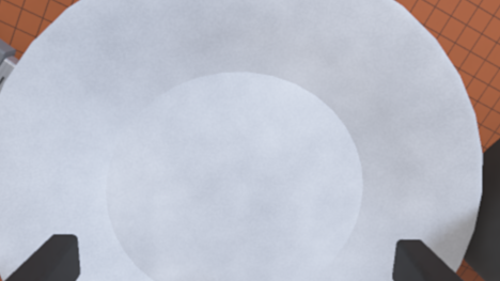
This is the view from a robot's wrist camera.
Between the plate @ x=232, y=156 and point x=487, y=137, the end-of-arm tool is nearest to the plate.
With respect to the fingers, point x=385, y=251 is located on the right.
